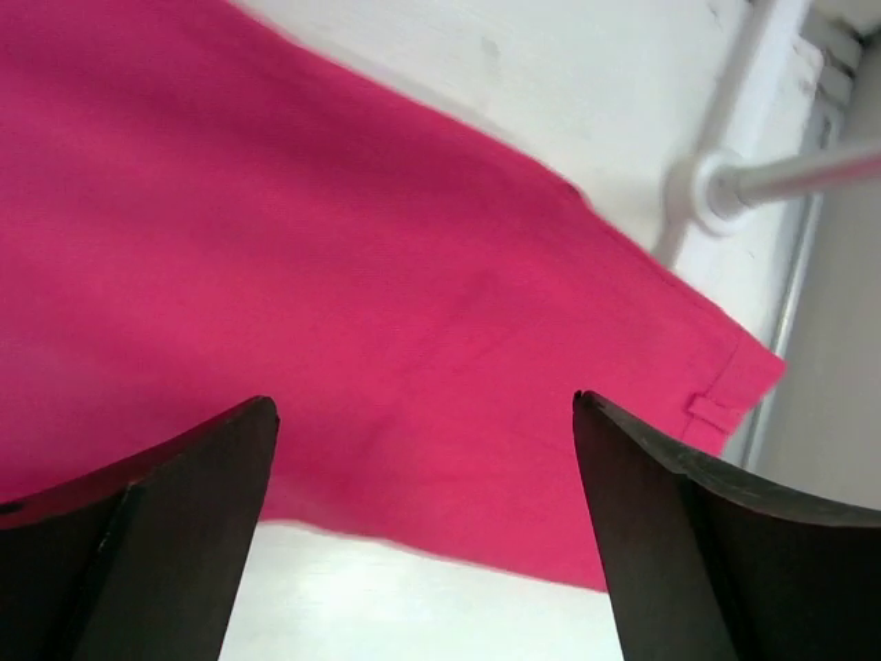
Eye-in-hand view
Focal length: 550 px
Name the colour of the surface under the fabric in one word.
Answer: White
Estimate the left/right move needed to align the gripper with the cloth @ (346, 263). Don't use digits.
Answer: left four centimetres
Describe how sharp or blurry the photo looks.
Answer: The photo is rather soft and blurry, with little fine detail visible.
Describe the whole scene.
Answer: A bright pink piece of fabric lies spread across a white surface, with a small tab or label near its right-hand corner. Two dark gripper fingers reach in from the bottom of the view. At the upper right, a pale rod meets a round white fitting beside a grey area.
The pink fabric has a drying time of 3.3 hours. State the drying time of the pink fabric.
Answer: The pink fabric's drying time is 3.3 hours.
